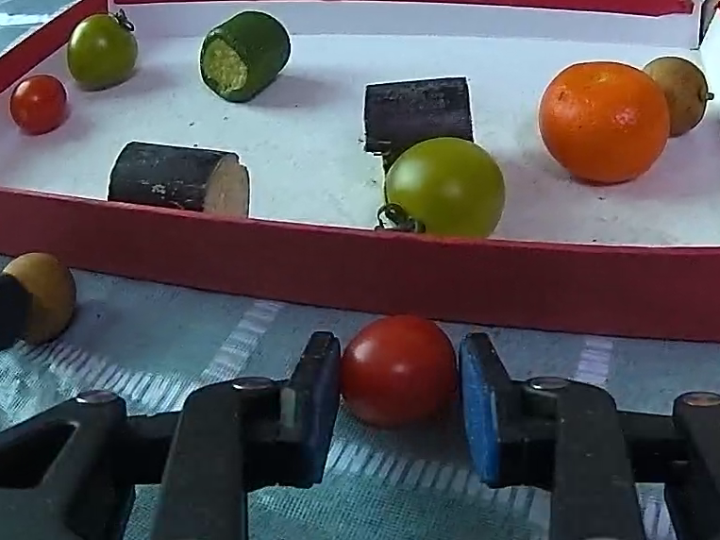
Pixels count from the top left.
The smooth orange width? Tell me briefly.

I'd estimate 44 mm.

Say the depth of the red tomato at 397,377. Tell me briefly.

It's about 133 mm away.

Depth estimate for the smooth orange, please. Tell me briefly.

Maybe 219 mm.

which one is more distant the dull brown round fruit at 680,78 or the tray
Tell me briefly.

The dull brown round fruit, it's more distant.

